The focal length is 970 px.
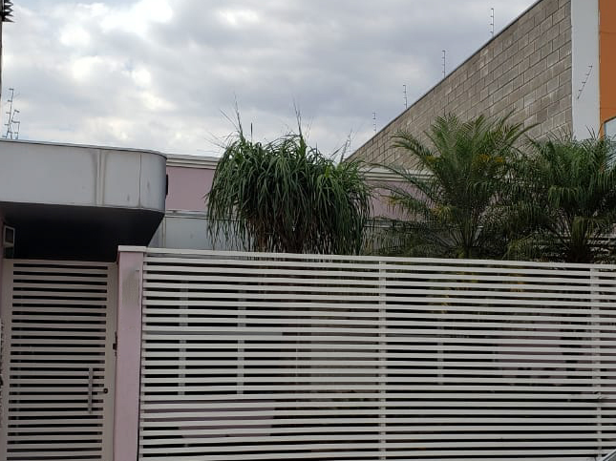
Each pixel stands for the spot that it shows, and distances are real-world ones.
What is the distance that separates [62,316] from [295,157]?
9.70ft

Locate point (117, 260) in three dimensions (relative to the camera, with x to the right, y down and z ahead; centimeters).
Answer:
(-186, 30, 961)

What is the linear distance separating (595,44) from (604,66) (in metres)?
0.50

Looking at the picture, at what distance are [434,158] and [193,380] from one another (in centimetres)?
467

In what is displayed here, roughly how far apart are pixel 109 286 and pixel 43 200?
1725 mm

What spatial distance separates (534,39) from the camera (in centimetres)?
2187

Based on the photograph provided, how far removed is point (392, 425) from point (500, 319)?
5.14 feet

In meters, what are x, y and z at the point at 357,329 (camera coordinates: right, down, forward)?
(0.49, 0.98, 9.44)

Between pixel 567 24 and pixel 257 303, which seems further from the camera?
pixel 567 24

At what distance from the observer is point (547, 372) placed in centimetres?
972

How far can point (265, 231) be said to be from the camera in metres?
10.4

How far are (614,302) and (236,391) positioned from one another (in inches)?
159

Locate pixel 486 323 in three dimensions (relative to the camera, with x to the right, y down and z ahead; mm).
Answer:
(1803, 935, 9671)

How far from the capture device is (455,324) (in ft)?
31.5

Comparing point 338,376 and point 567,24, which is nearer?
point 338,376

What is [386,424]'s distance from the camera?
9294 mm

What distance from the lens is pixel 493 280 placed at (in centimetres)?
975

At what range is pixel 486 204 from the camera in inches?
466

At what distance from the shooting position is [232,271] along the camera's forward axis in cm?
925

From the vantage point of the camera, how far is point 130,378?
885cm
